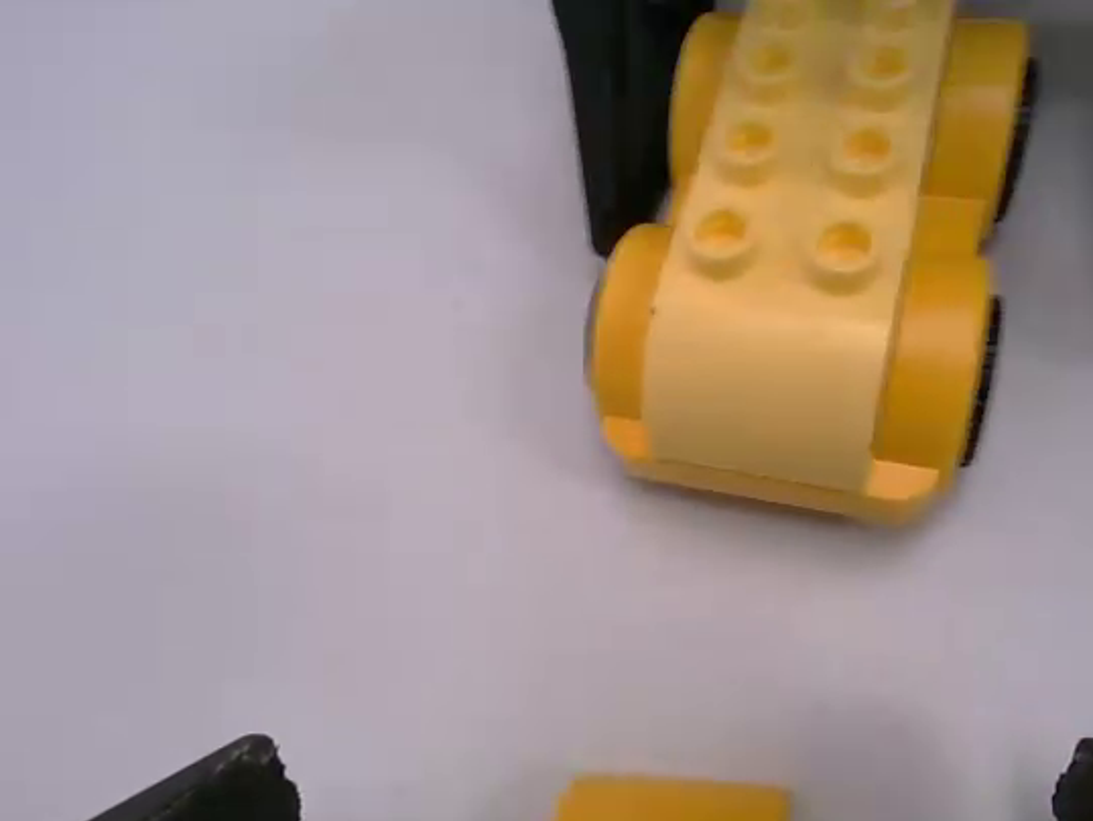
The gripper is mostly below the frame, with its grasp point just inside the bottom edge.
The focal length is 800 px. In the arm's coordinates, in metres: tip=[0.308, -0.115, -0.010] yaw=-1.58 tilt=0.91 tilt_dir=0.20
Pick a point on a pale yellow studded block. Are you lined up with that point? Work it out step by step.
Pale yellow studded block: pixel (777, 303)
Going straight down, the gripper lands at: (699, 792)
Error right in the picture: about 0.017 m
Error up in the picture: about 0.059 m
Picture right, in the arm's axes = (cos(yaw), sin(yaw)) = (cos(-1.58), sin(-1.58)) = (-0.009, -1.000)
Picture up, in the arm's axes = (-sin(yaw), cos(yaw)) = (1.000, -0.009)
Move = error right * picture right + error up * picture up = 0.017 * (-0.009, -1.000) + 0.059 * (1.000, -0.009) = (0.059, -0.018) m
Target = tip + move = (0.308, -0.115) + (0.059, -0.018) = (0.367, -0.133) m
Distance to move = sqrt(0.059^2 + (-0.018)^2) = 0.062 m
Lined up (within 0.02 m)? 0.062 >= 0.02, so no
